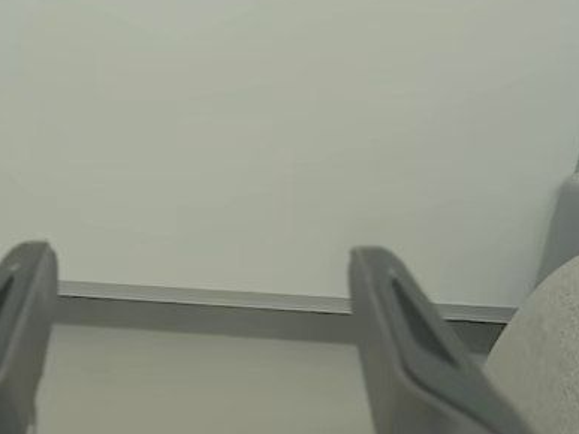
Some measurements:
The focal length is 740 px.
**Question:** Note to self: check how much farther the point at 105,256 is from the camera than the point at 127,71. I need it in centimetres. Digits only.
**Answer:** 10.6

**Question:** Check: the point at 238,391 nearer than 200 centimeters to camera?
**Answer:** Yes

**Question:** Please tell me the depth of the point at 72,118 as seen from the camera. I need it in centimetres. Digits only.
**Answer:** 68.8

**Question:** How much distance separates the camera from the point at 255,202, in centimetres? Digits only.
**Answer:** 72.8

